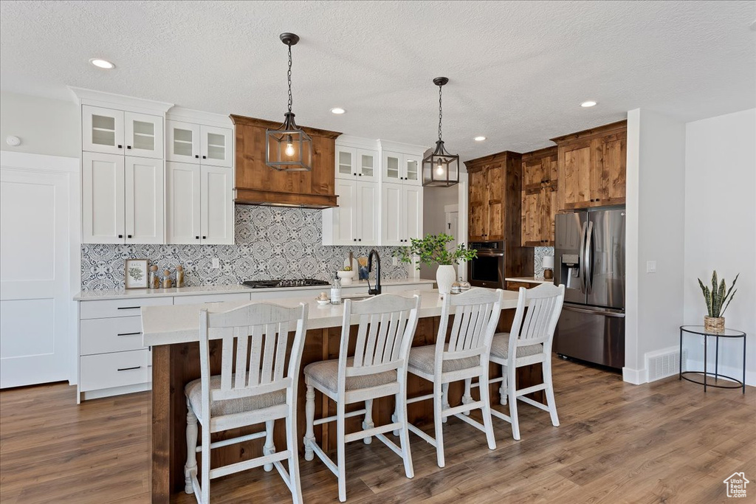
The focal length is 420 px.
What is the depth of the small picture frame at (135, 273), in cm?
412.5
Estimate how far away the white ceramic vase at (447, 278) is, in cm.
329.3
